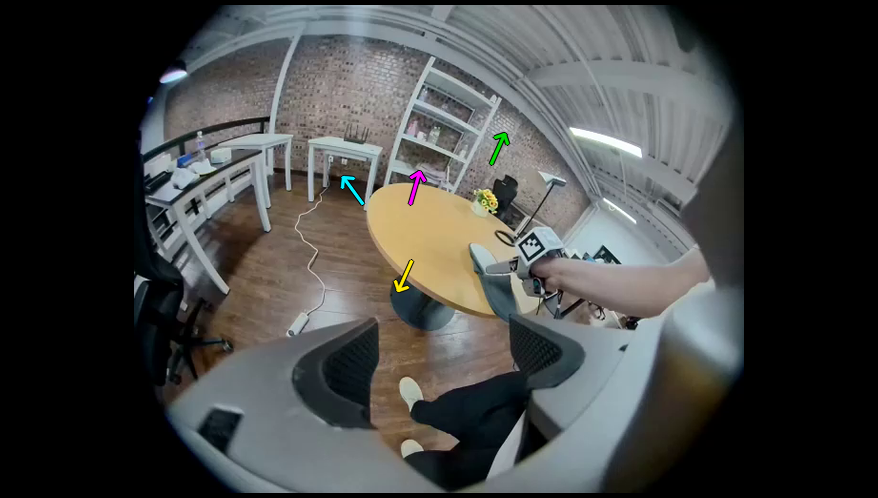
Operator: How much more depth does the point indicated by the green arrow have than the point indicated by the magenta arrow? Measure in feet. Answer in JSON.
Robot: {"value_ft": 1.1}
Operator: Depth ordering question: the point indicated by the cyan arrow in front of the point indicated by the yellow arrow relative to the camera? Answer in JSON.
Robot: {"value": false}
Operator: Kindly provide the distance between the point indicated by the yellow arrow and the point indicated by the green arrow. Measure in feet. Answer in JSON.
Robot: {"value_ft": 10.4}
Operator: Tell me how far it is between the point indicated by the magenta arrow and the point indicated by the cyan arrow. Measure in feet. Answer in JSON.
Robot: {"value_ft": 4.9}
